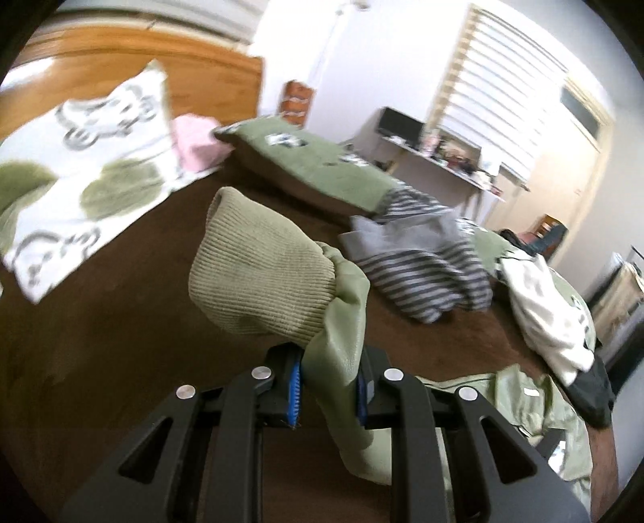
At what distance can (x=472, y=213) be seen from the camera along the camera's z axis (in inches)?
74.13

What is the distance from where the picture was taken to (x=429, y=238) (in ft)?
1.586

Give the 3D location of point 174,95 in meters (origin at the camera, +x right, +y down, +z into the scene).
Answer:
(-0.470, -0.541, 0.533)

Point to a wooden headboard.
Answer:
[164, 59]

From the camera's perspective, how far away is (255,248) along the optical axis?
0.320 feet

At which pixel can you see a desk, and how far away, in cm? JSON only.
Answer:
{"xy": [443, 161], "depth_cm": 160.4}

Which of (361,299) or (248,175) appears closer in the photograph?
(361,299)

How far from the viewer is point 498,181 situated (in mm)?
1660

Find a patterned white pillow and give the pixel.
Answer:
[93,157]

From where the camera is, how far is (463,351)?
0.417 m

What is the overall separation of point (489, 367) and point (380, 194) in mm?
516

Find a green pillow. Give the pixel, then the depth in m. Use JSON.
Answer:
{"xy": [322, 165], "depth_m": 0.648}

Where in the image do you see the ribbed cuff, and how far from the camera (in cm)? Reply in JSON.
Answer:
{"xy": [262, 270], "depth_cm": 9.5}

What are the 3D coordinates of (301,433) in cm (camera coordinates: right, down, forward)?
(-2.4, 18.1, 22.3)

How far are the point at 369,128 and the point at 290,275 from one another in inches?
82.15

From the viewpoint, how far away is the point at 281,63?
1100 mm

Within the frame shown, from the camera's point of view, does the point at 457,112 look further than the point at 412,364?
Yes

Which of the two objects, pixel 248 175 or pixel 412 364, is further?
pixel 248 175

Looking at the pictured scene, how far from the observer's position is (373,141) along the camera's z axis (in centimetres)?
177.7

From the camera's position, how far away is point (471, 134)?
1.523 metres

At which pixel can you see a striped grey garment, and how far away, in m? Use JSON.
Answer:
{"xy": [423, 262], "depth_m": 0.448}

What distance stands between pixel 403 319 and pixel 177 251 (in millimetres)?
429

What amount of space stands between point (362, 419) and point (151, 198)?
59.1cm
